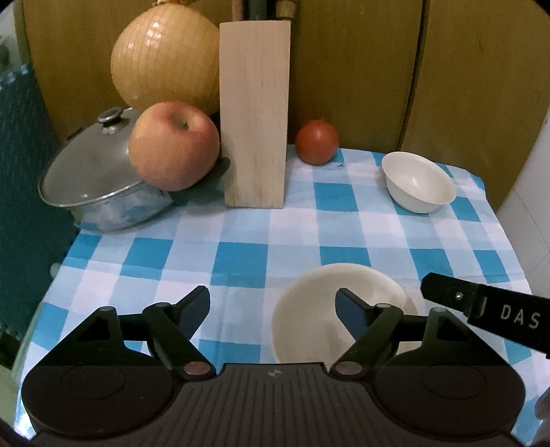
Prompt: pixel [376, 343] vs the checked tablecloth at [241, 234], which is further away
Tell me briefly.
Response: That's the checked tablecloth at [241, 234].

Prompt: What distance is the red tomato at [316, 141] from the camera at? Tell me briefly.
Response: Somewhere near 13.3 inches.

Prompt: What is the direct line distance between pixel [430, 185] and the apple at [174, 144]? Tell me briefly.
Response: Estimated: 13.8 inches.

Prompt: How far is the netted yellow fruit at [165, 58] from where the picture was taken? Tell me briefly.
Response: Roughly 8.0 inches from the viewpoint.

